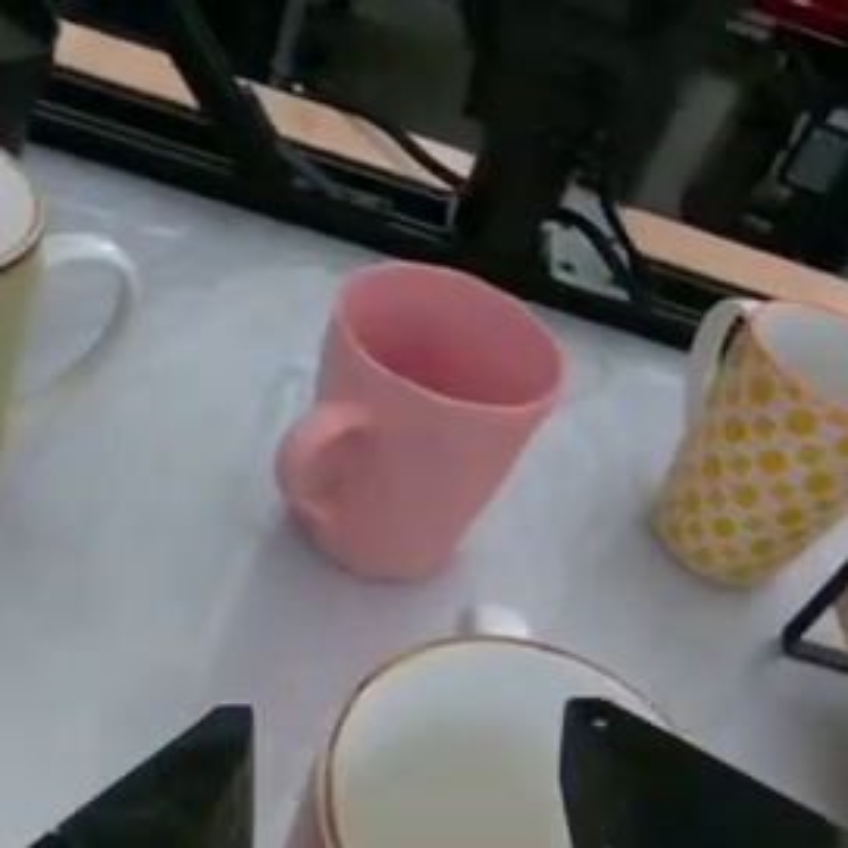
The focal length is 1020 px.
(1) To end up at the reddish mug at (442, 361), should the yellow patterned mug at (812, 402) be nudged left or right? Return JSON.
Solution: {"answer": "left"}
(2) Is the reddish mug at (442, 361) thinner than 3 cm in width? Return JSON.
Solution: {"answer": false}
